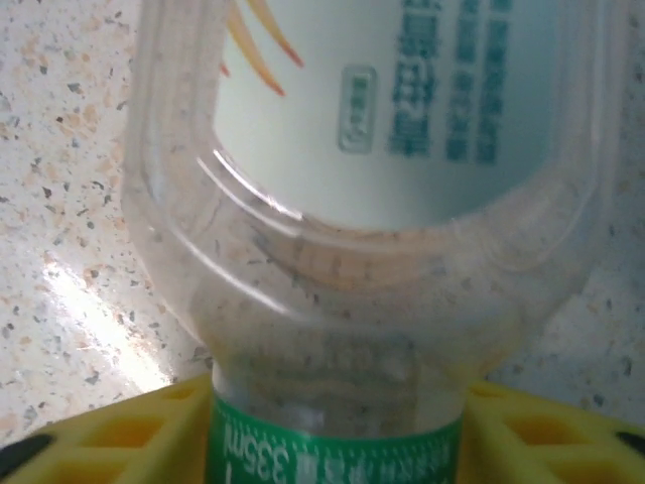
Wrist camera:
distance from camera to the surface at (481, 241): 9cm.
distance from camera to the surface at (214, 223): 9cm.
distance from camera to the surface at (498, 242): 9cm.
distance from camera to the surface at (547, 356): 9cm.
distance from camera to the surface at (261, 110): 9cm.
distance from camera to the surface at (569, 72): 9cm.
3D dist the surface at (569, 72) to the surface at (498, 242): 5cm.
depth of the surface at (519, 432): 7cm.
